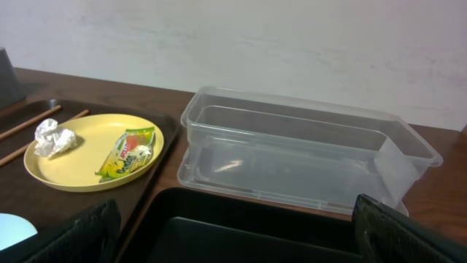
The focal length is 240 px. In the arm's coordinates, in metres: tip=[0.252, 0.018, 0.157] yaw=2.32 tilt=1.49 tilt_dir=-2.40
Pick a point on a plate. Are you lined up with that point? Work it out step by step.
Plate: at (66, 170)
Where the gripper would land if lowered vertically: below the picture
Gap right in the picture ~ -0.218 m
Gap up in the picture ~ 0.187 m
Picture right, in the arm's axes = (cos(yaw), sin(yaw)) = (cos(2.32), sin(2.32)) = (-0.681, 0.732)
Picture up, in the arm's axes = (-sin(yaw), cos(yaw)) = (-0.732, -0.681)
Move = gap right * picture right + gap up * picture up = -0.218 * (-0.681, 0.732) + 0.187 * (-0.732, -0.681) = (0.012, -0.287) m
Goal = tip + move = (0.252, 0.018) + (0.012, -0.287) = (0.264, -0.269) m
Distance to move = sqrt(0.012**2 + (-0.287)**2) = 0.287 m
Lined up (within 0.02 m)? 0.287 >= 0.02, so no
